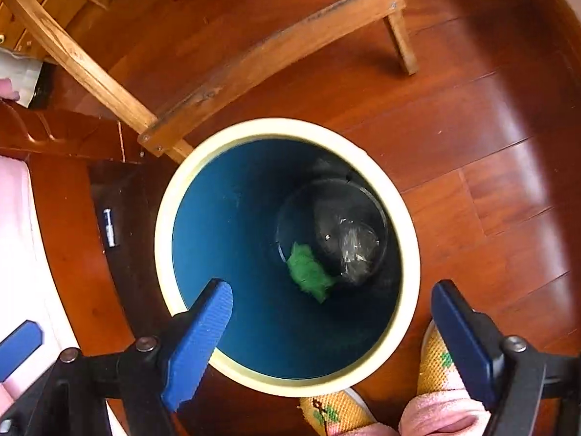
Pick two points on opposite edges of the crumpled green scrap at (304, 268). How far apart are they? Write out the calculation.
True size ~ 8.8 cm
Edge pixels: (290, 250), (327, 296)
Size in the image = sqrt((327 - 290)**2 + (296 - 250)**2) = 59 px
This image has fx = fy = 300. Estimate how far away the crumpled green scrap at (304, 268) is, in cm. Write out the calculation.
Distance from the camera = focal length * true size / size in the image = 300 * 8.8 / 59 = 44.7 cm
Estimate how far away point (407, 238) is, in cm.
21.6
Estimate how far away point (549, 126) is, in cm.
40.4
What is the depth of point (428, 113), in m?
0.458
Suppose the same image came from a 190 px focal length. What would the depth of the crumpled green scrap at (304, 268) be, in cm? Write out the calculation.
Distance from the camera = focal length * true size / size in the image = 190 * 8.8 / 59 = 28.3 cm
